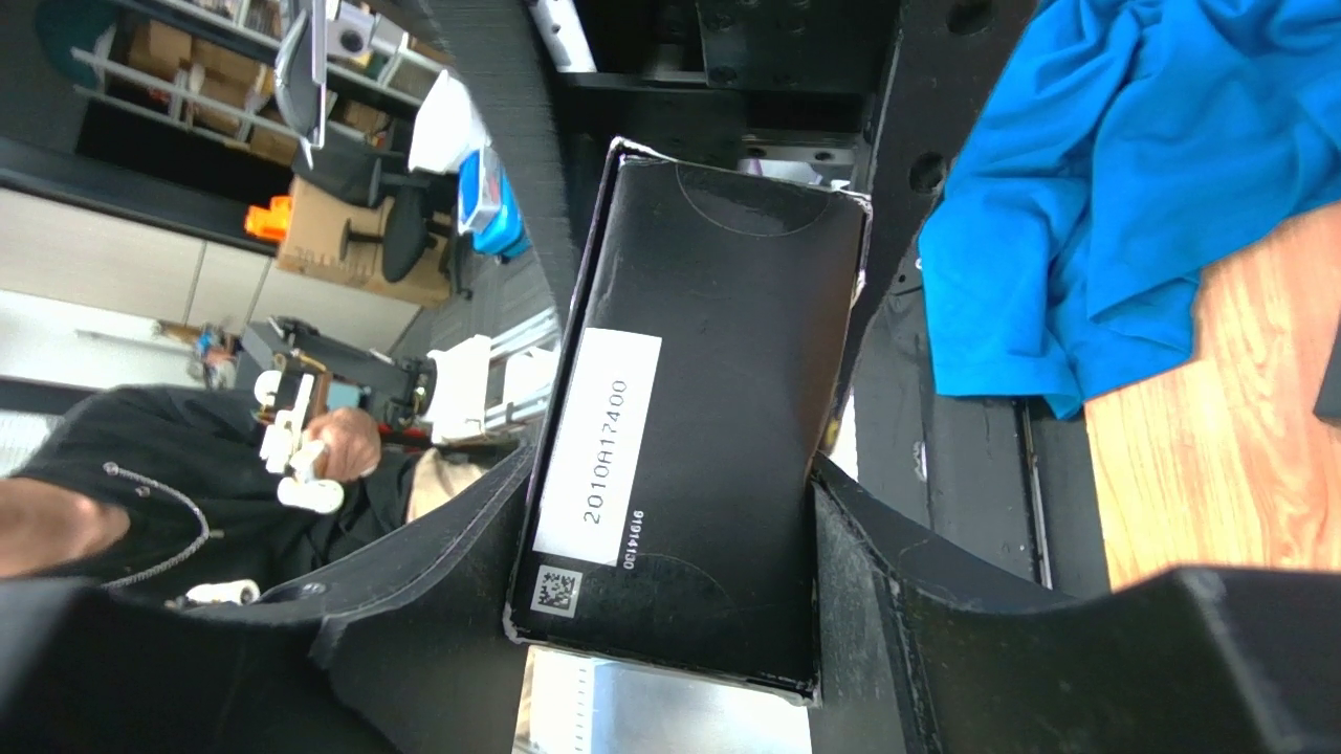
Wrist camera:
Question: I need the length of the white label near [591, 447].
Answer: The longest measurement of the white label near [591, 447] is around 4.0 centimeters.

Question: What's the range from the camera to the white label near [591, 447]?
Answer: Along the camera's viewing axis, the white label near [591, 447] is 11.6 centimeters out.

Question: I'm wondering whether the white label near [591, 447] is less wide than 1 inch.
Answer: Yes

